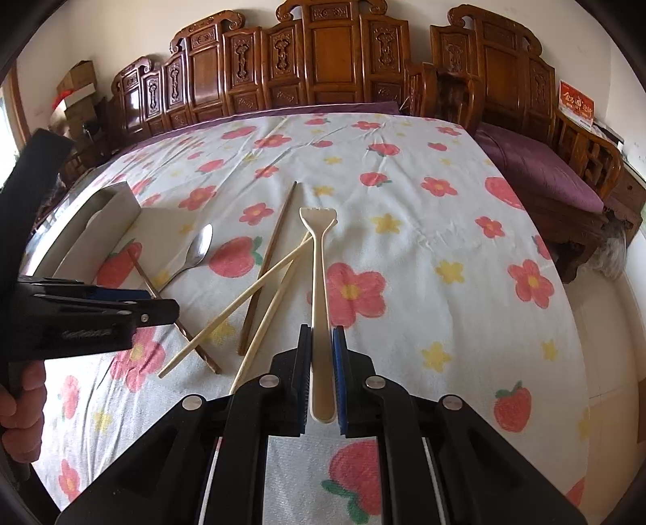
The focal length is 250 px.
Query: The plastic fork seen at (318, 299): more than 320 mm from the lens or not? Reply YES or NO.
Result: NO
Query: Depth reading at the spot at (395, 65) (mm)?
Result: 779 mm
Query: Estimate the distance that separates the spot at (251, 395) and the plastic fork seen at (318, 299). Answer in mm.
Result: 72 mm
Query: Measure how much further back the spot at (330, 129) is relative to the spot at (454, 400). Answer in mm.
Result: 339 mm
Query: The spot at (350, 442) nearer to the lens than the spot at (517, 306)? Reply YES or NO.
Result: YES
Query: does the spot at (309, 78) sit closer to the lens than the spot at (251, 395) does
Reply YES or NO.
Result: NO
